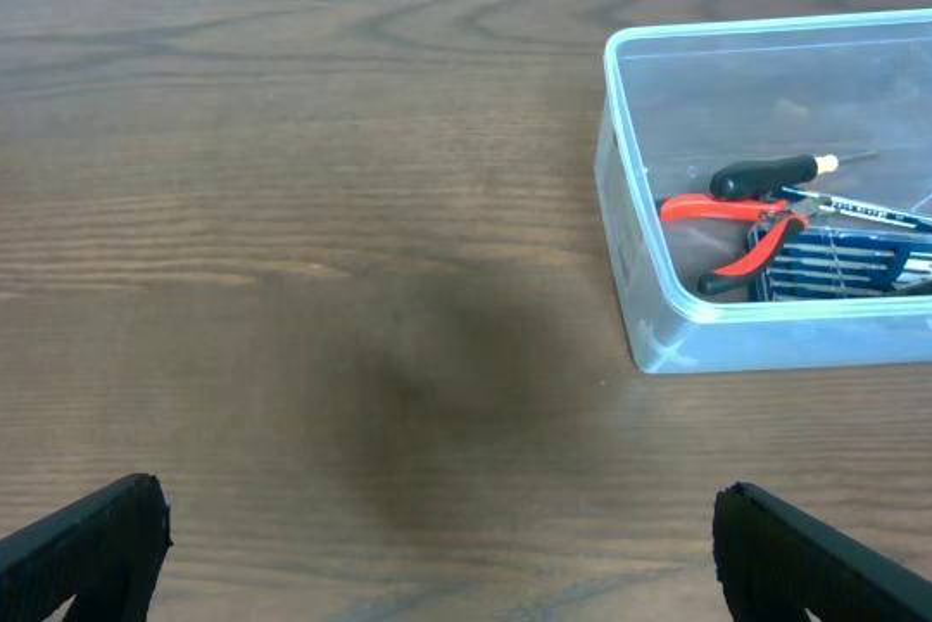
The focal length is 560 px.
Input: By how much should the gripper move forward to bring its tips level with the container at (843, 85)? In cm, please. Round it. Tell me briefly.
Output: About 31 cm, forward only.
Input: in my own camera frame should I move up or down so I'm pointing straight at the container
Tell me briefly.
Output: Up in the wrist-cam view.
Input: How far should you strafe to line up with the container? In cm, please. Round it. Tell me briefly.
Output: About 25 cm to the right.
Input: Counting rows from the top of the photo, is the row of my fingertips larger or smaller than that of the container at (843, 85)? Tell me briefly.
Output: The row number is larger for the fingertips.
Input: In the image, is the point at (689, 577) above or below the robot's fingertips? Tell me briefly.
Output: In the image, the point at (689, 577) is below the robot's fingertips.
